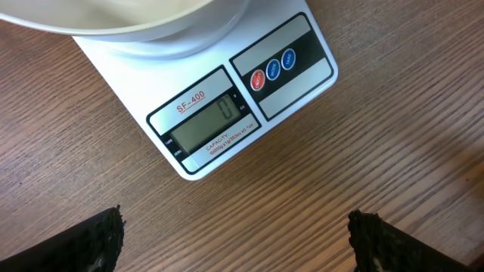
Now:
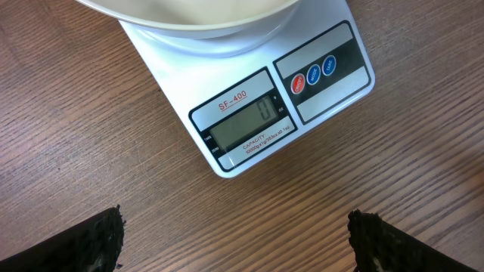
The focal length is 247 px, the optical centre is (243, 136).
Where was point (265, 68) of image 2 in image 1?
[222, 66]
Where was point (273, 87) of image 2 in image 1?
[232, 85]
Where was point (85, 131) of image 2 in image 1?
[45, 143]
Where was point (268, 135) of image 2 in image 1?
[232, 134]
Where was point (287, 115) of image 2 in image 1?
[250, 113]
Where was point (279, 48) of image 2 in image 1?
[234, 46]
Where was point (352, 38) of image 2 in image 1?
[310, 29]
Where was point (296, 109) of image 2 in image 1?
[258, 105]
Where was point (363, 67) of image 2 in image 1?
[324, 59]
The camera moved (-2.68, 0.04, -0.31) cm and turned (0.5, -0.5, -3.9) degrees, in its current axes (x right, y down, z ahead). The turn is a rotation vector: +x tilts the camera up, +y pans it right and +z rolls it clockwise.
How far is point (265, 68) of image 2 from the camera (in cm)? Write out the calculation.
Same point in image 1: (222, 66)
Lens distortion: small
Corrected for the turn = (222, 66) rotated by (-0.5, 0.5, 3.9) degrees = (229, 67)
Parallax in x = 229 - 265 = -36 px
Pixels from centre = 229 - 243 = -14 px
Depth = (focal length * move right - pixels from centre * move ahead) / parallax = (247 * (-2.68) - (-14) * (-0.31)) / (-36) = (-661.96 - 4.34) / (-36) = -666.3 / (-36) = 18.5 cm
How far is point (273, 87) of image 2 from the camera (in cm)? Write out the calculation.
Same point in image 1: (232, 85)
Lens distortion: small
Corrected for the turn = (232, 85) rotated by (-0.5, 0.5, 3.9) degrees = (238, 87)
Parallax in x = 238 - 273 = -35 px
Pixels from centre = 238 - 243 = -5 px
Depth = (focal length * move right - pixels from centre * move ahead) / parallax = (247 * (-2.68) - (-5) * (-0.31)) / (-35) = (-661.96 - 1.55) / (-35) = -663.51 / (-35) = 19.0 cm
